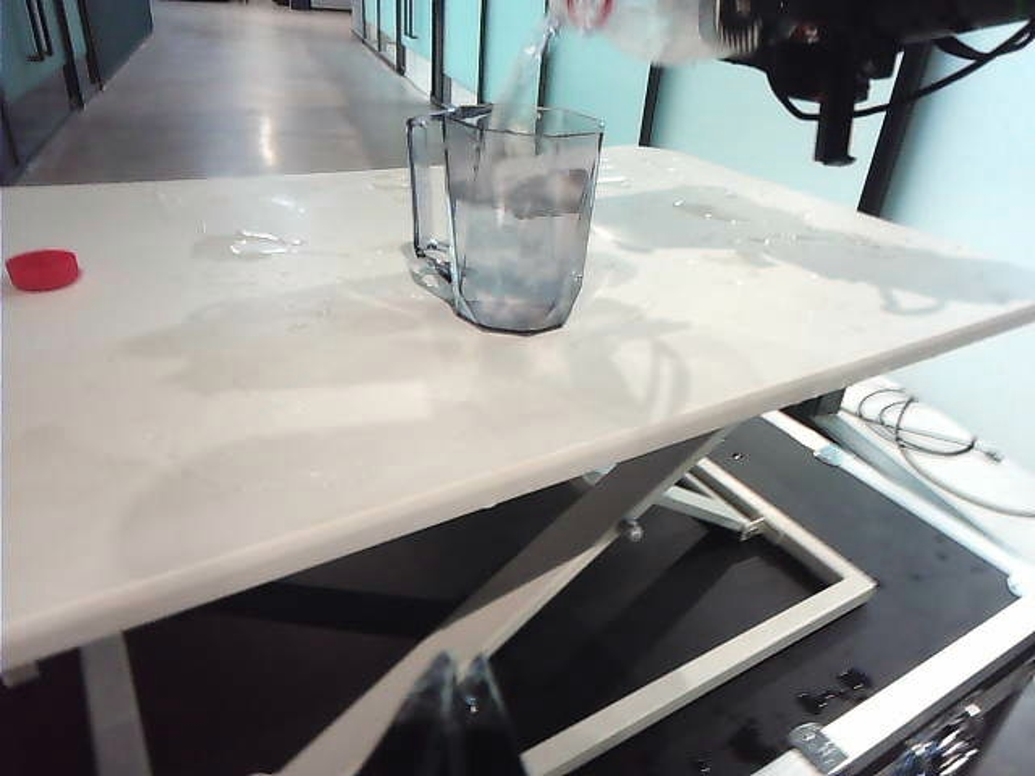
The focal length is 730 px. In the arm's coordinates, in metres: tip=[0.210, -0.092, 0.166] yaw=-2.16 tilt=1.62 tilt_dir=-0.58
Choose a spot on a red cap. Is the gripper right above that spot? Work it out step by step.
Red cap: pixel (44, 269)
Spot straight below the gripper: below the image
Gap right in the image ≈ -0.248 m
Gap up in the image ≈ 0.303 m
Image right, in the arm's axes = (cos(yaw), sin(yaw)) = (cos(-2.16), sin(-2.16)) = (-0.556, -0.831)
Image up, in the arm's axes = (-sin(yaw), cos(yaw)) = (0.831, -0.556)
Move = gap right · image right + gap up · image up = -0.248 · (-0.556, -0.831) + 0.303 · (0.831, -0.556) = (0.390, 0.038) m
Goal = tip + move = (0.210, -0.092) + (0.390, 0.038) = (0.600, -0.054) m
Length of the move = √(0.390² + 0.038²) = 0.392 m
Lined up (within 0.02 m)? 0.392 ≥ 0.02, so no
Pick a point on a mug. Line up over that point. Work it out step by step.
Mug: pixel (518, 227)
Spot straight below the gripper: below the image
Gap right in the image ≈ -0.001 m
Gap up in the image ≈ 0.287 m
Image right, in the arm's axes = (cos(yaw), sin(yaw)) = (cos(-2.16), sin(-2.16)) = (-0.556, -0.831)
Image up, in the arm's axes = (-sin(yaw), cos(yaw)) = (0.831, -0.556)
Move = gap right · image right + gap up · image up = -0.001 · (-0.556, -0.831) + 0.287 · (0.831, -0.556) = (0.239, -0.159) m
Goal = tip + move = (0.210, -0.092) + (0.239, -0.159) = (0.449, -0.251) m
Length of the move = √(0.239² + (-0.159)²) = 0.287 m
Lined up to begin with (within 0.02 m)? 0.287 ≥ 0.02, so no
